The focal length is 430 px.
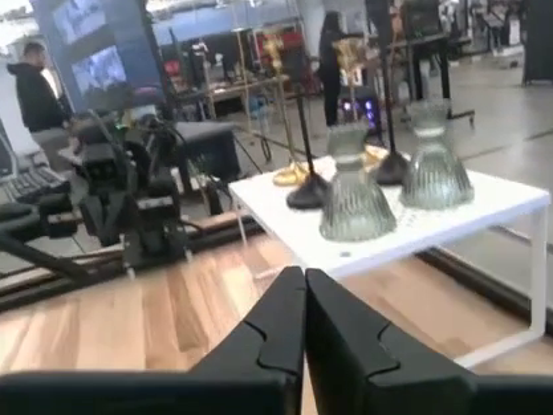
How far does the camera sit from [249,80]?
437.3 centimetres

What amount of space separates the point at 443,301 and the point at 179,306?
36.2 centimetres

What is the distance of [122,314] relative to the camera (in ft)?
2.083

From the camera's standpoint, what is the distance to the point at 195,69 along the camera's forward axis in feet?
14.038

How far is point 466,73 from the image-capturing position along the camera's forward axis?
5475 mm

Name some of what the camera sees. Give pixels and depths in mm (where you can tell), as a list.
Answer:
- person (37, 84)
- big monitor (97, 31): 1132 mm

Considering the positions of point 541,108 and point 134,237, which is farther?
point 541,108

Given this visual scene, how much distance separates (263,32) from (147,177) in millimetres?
4013

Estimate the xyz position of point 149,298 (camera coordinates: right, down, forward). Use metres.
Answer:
(-0.201, 0.144, 0.670)

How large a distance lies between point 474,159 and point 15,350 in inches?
149.26

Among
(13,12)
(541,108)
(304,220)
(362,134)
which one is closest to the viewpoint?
(362,134)

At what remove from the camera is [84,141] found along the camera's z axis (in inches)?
23.84

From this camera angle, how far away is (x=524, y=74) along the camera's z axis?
211.88 inches

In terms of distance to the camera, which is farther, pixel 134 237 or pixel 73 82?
pixel 73 82

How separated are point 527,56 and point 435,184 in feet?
19.418

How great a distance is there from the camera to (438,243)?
0.361 m

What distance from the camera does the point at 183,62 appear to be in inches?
166.73

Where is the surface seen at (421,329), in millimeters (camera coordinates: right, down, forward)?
(161, 136, 482)
